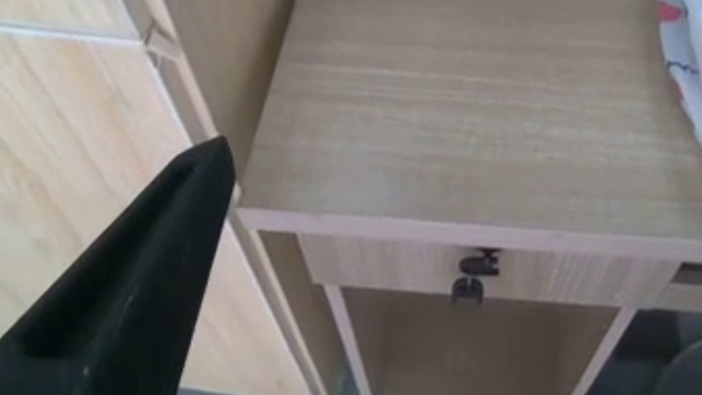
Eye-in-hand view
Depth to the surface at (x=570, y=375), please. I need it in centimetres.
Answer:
86.1 centimetres
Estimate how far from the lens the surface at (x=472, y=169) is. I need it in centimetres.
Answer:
47.7 centimetres
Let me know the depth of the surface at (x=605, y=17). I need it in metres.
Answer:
0.548 metres
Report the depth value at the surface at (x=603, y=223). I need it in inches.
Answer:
17.5 inches
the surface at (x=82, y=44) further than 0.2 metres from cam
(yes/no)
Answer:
yes
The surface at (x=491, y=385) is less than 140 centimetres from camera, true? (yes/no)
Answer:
yes
